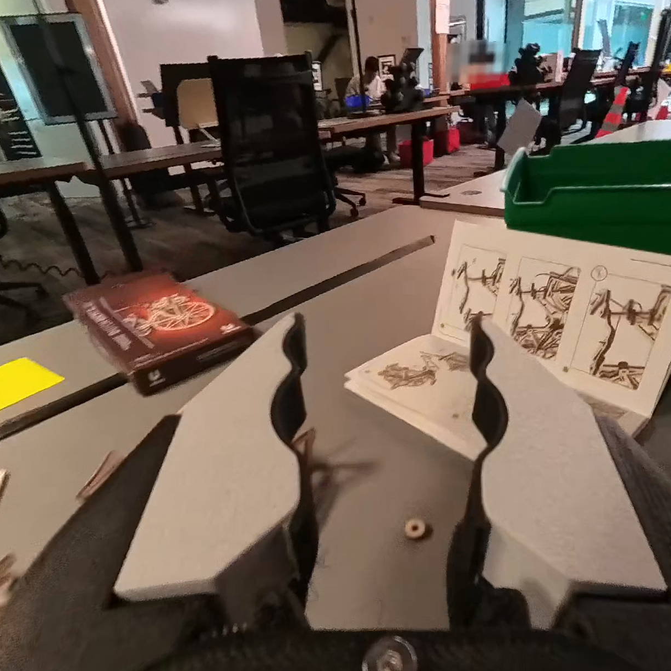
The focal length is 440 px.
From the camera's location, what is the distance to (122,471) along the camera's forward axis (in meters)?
0.083

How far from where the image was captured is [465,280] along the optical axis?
31.2 centimetres

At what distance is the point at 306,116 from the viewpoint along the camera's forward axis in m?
2.053

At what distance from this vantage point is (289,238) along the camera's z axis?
3032mm

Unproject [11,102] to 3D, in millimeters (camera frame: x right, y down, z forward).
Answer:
(-3489, -2522, 5618)

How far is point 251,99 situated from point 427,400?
193.7 cm

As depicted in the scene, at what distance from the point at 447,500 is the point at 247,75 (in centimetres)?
199.5

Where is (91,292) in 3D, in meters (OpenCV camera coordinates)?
(-0.236, -0.039, 0.481)

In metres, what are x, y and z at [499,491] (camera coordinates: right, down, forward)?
(0.028, 0.027, 0.071)

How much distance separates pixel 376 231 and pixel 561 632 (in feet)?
1.985

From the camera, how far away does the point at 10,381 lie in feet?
1.273

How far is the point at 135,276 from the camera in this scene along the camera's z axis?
20.08 inches

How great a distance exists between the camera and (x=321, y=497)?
0.220m

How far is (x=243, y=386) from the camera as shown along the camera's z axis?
4.04 inches

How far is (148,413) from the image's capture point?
12.34 inches
